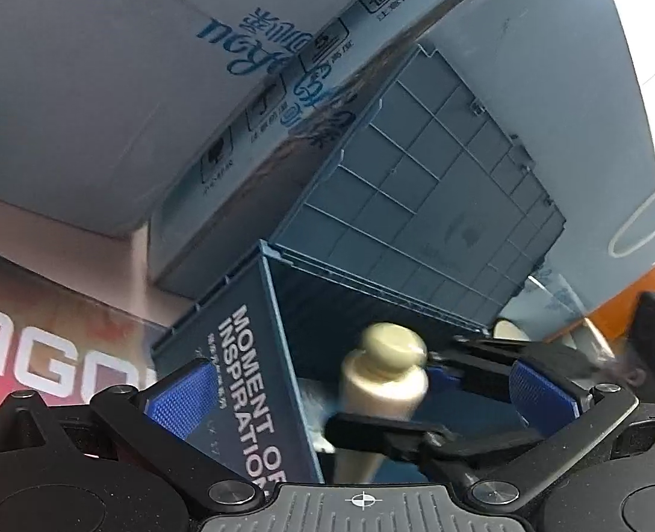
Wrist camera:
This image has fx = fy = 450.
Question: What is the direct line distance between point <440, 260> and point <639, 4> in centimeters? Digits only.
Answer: 402.6

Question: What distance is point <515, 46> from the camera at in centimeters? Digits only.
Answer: 15.9

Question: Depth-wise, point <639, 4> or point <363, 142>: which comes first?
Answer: point <363, 142>

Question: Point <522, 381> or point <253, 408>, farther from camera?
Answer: point <253, 408>

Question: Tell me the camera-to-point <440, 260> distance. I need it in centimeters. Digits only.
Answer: 23.1

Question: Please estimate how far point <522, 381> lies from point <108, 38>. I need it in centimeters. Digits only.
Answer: 18.8

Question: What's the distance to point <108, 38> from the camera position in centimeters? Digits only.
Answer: 14.1

